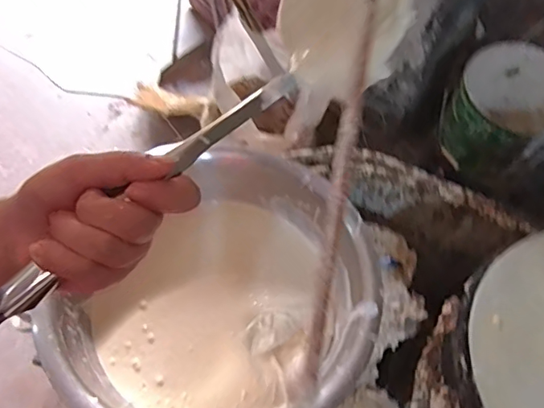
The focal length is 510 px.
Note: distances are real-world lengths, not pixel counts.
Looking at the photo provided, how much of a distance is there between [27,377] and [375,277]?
3.699ft

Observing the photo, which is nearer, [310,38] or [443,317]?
[310,38]

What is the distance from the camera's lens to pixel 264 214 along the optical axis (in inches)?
36.11

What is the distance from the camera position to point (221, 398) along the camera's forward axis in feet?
2.538

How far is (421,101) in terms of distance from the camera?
180.8 centimetres

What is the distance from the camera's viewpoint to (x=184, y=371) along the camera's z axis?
2.627 ft

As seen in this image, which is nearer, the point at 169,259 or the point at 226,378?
the point at 226,378

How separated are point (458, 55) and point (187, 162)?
1608mm

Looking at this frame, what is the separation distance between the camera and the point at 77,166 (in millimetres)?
285

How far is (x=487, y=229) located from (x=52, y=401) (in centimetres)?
120.5

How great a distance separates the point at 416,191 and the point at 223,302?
43.2 cm

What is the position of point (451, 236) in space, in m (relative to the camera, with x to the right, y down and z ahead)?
(0.386, 0.072, 1.082)

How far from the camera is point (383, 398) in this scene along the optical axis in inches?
32.07

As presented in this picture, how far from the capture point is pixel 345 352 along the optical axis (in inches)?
28.74

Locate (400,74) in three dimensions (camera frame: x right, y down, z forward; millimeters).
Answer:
(438, -438, 1744)

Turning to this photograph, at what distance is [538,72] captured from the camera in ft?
4.600

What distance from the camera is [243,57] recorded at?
1.367m

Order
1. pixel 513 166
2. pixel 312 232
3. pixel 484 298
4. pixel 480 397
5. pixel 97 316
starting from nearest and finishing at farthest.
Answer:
pixel 480 397 < pixel 484 298 < pixel 97 316 < pixel 312 232 < pixel 513 166

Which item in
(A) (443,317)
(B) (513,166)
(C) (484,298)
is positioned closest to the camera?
(C) (484,298)

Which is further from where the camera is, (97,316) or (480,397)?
(97,316)

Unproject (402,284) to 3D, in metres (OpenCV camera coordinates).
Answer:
(0.247, 0.153, 0.948)

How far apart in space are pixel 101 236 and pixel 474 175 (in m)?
1.333

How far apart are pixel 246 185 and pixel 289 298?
0.216 meters
